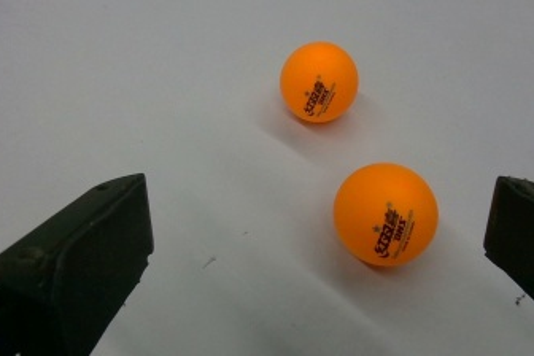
Set the gripper width for the ball at pixel [386, 208]: how wide is it?
1) 3.7 cm
2) 6.4 cm
3) 1.2 cm
4) 2.1 cm
1)
Please report the distance between the lens and the ball at pixel [386, 208].
1) 1.2 cm
2) 11.8 cm
3) 2.6 cm
4) 5.6 cm
2)
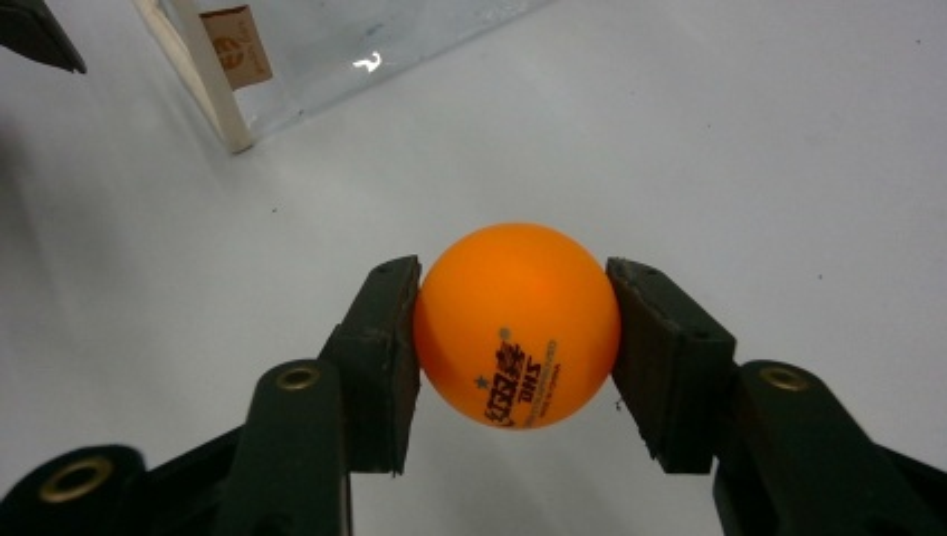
Set the gripper width for the orange ball: how wide is it?
1) 1.9 cm
2) 1.1 cm
3) 3.3 cm
3)
Please report the distance between the lens and the orange ball.
1) 4.1 cm
2) 6.5 cm
3) 2.6 cm
4) 1.6 cm
2)
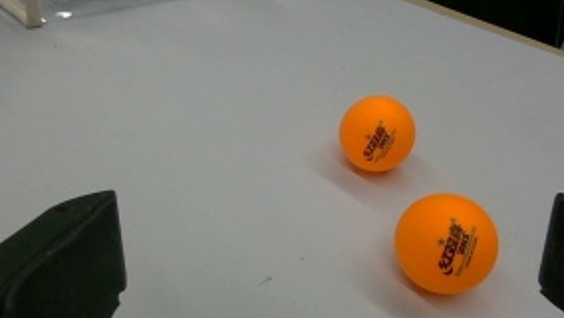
Please report the distance between the lens and the orange ball at pixel [445, 235].
1) 32.1 cm
2) 15.7 cm
2)
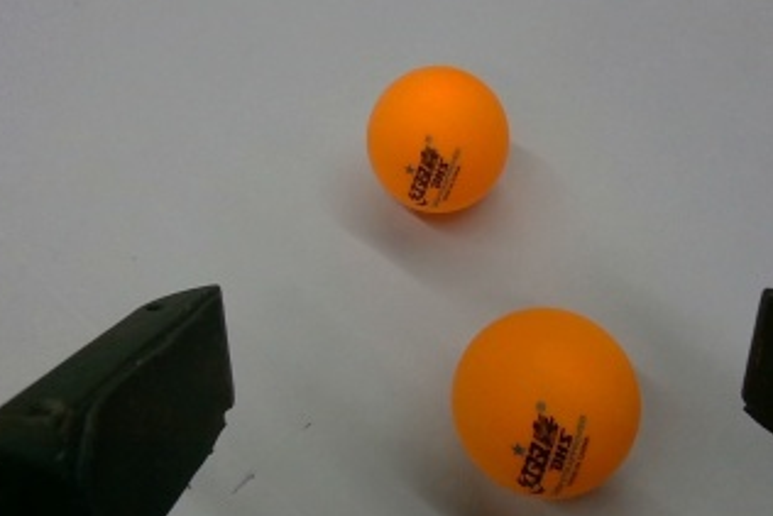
Please report the distance between the lens and the orange ball at pixel [436, 123].
1) 8.8 cm
2) 29.7 cm
3) 13.2 cm
4) 19.8 cm
3)
